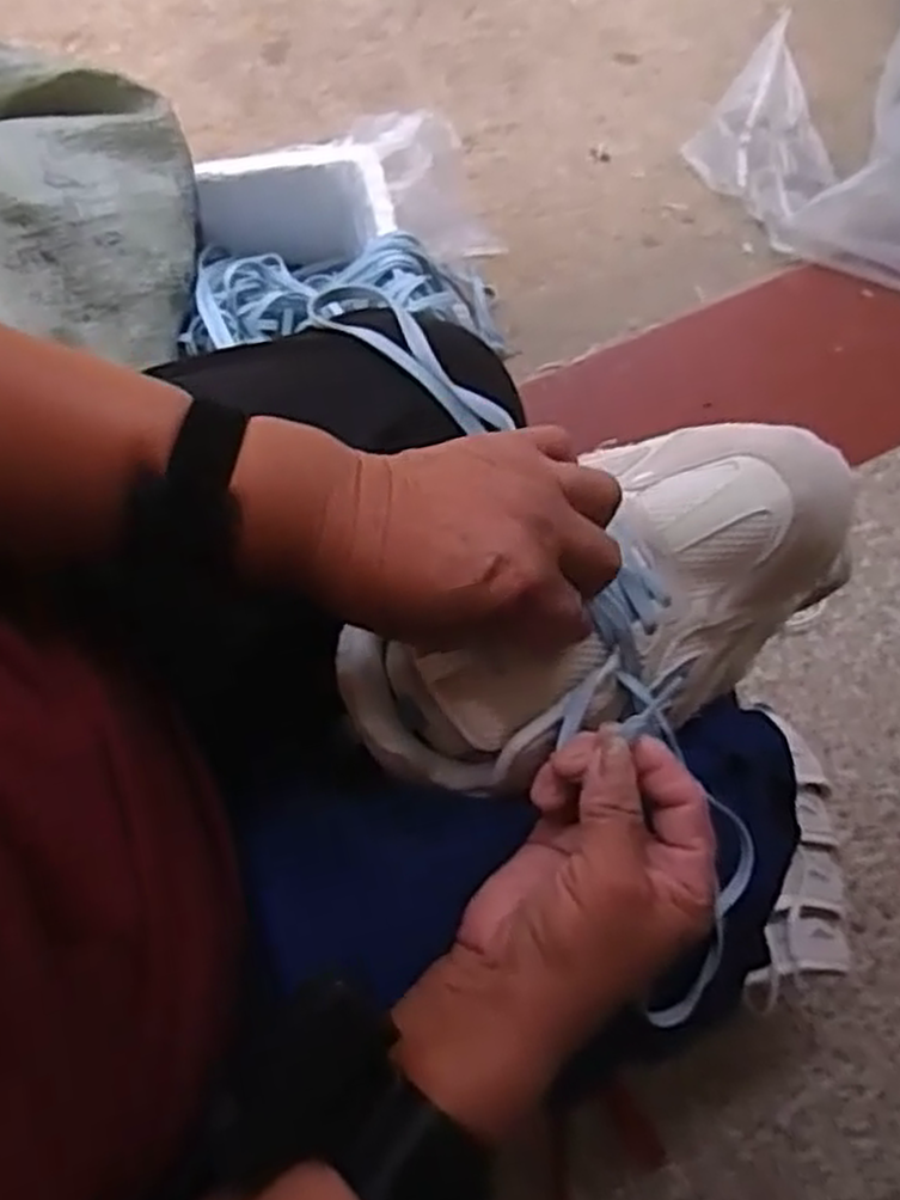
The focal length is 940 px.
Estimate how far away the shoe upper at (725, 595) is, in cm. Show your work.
Edges: (385, 770), (833, 446)
Real size ≈ 24.1 cm
Size in the image = √((833 - 385)² + (770 - 446)²) = 553 px
Depth = focal length × real size / size in the image = 940 × 24.1 / 553 = 41.0 cm
